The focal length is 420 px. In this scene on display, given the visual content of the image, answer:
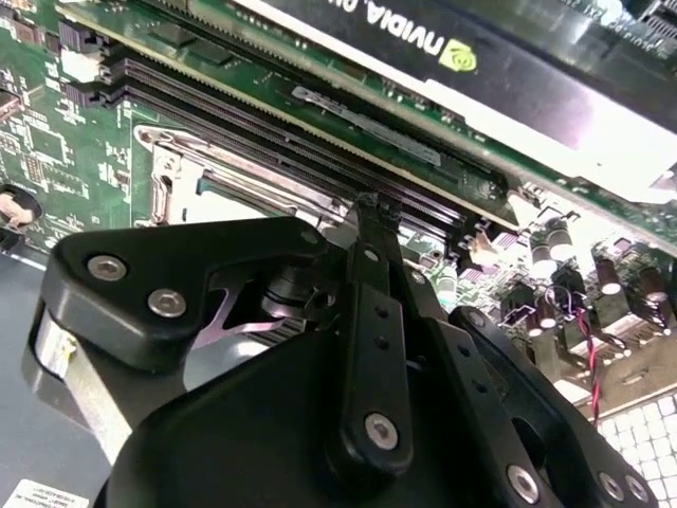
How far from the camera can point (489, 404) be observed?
3.05 inches

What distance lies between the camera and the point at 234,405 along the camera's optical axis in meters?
0.06

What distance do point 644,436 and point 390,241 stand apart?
0.12 metres

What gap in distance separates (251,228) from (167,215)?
0.10m

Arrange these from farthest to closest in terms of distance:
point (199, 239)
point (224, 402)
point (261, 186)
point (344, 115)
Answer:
1. point (261, 186)
2. point (344, 115)
3. point (199, 239)
4. point (224, 402)

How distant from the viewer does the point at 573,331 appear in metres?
0.18

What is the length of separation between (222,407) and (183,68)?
0.08 meters

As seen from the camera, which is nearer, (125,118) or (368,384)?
(368,384)

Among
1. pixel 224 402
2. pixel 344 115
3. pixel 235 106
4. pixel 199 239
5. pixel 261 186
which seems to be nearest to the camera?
pixel 224 402

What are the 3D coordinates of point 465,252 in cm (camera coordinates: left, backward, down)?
(-4.8, -15.4, 0.0)

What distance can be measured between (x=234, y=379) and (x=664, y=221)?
0.07m

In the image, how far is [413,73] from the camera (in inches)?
2.29

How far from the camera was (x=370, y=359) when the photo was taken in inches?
2.96

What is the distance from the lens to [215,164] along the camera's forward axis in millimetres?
162

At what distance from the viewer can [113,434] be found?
6.5 centimetres

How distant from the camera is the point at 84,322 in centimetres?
6.8

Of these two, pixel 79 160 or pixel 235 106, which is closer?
pixel 235 106

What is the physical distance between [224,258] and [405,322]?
4.8 cm

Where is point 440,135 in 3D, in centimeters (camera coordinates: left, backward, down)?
(-1.5, -6.2, -1.7)

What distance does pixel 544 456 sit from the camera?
0.09 metres

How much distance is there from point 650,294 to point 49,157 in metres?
0.25

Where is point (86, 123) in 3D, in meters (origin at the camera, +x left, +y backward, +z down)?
(0.101, -0.168, -0.052)

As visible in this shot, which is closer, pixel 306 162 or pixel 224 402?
pixel 224 402
